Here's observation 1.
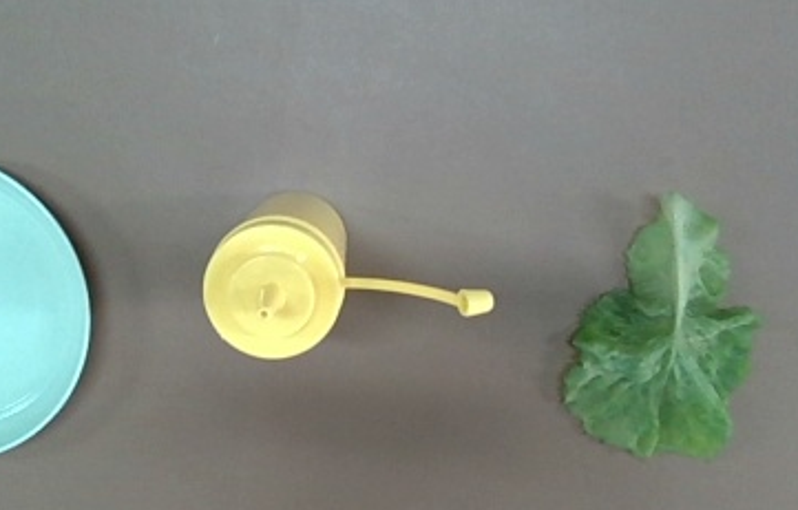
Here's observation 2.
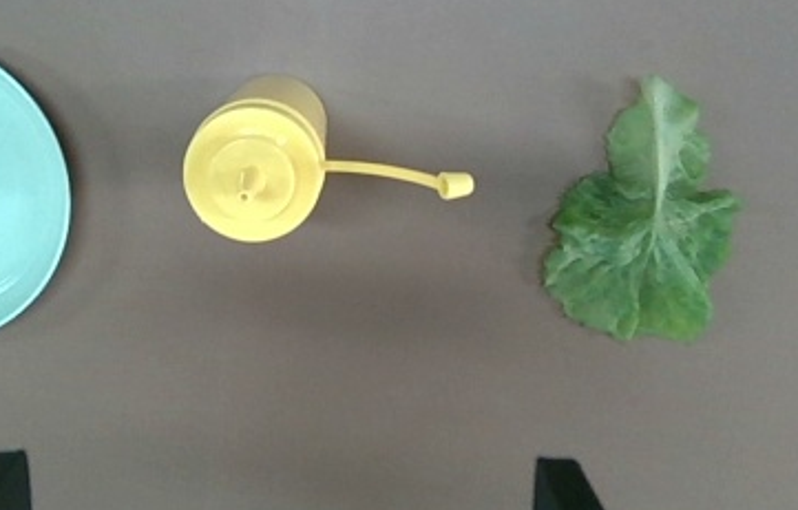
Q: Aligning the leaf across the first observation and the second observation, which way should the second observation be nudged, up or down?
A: down
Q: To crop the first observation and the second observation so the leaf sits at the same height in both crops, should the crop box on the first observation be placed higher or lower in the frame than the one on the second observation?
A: lower
